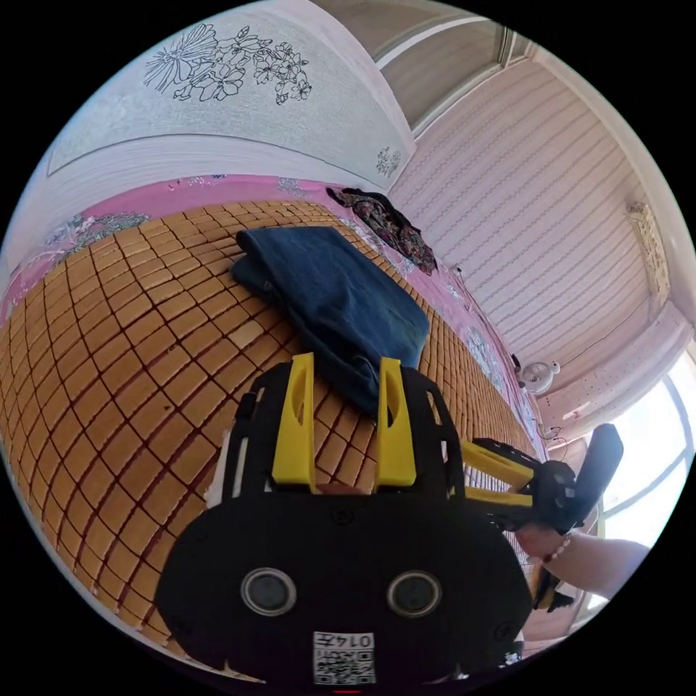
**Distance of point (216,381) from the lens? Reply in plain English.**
It's about 0.181 m away.

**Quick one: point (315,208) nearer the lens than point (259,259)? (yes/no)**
no

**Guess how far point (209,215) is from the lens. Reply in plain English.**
0.281 m.

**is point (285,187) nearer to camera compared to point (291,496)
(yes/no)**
no

